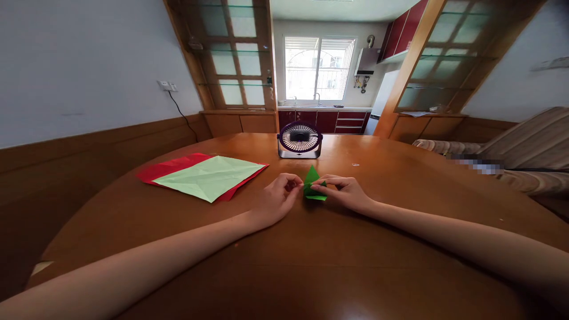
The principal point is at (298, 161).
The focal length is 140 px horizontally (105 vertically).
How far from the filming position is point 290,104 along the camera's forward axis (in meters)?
3.169

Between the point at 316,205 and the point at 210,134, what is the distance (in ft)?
6.202

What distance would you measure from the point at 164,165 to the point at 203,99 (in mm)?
1698

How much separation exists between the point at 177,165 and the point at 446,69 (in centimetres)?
265.2

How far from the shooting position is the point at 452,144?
145.1cm

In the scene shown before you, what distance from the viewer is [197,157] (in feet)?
1.703

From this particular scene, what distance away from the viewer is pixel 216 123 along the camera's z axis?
1665mm

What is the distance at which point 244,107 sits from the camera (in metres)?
1.886

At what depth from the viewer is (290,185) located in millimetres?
288

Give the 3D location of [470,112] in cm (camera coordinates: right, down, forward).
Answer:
(214.7, -81.3, 176.7)

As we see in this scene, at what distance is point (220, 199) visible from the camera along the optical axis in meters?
0.322

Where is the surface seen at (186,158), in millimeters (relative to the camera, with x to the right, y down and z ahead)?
(-394, -10, 501)

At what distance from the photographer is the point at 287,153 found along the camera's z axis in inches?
22.28

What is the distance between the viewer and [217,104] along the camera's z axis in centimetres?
183.7

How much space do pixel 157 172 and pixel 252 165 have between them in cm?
26.9

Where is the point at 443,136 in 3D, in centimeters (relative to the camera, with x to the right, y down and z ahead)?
(189.5, -42.9, 184.1)
